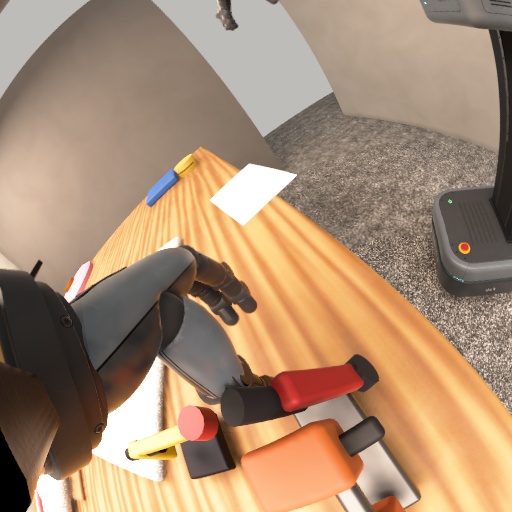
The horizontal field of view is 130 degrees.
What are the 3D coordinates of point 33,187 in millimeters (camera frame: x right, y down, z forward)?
(-1868, -575, 1159)

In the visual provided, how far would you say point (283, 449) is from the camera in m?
0.064

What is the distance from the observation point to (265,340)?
0.788ft

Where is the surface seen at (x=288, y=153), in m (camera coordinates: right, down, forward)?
(0.341, -1.075, 2.176)

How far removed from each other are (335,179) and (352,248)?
66.4 cm

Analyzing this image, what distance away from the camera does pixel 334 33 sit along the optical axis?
1.167 metres

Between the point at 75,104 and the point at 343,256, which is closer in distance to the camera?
the point at 343,256

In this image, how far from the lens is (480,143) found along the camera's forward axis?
2.832ft

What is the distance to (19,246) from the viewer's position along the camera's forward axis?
4.261 feet

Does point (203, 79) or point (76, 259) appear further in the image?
point (76, 259)

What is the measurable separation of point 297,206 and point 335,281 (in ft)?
4.657

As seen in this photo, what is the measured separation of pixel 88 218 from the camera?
1540 millimetres

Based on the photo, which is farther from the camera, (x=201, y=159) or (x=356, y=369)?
(x=201, y=159)

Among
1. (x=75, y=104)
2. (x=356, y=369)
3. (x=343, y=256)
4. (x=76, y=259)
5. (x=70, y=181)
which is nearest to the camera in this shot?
(x=356, y=369)

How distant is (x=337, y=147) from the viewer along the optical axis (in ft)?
5.789

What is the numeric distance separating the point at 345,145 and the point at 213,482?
2.158 metres

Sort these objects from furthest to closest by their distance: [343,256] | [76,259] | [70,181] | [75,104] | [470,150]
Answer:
[76,259], [70,181], [75,104], [470,150], [343,256]

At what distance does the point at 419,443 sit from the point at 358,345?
4.36 inches

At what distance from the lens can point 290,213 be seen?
34.5 cm

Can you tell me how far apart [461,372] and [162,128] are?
1918mm

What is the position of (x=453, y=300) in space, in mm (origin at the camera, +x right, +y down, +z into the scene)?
(828, 187, 673)

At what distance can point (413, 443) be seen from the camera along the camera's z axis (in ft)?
0.330

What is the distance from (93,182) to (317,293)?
1.919 metres
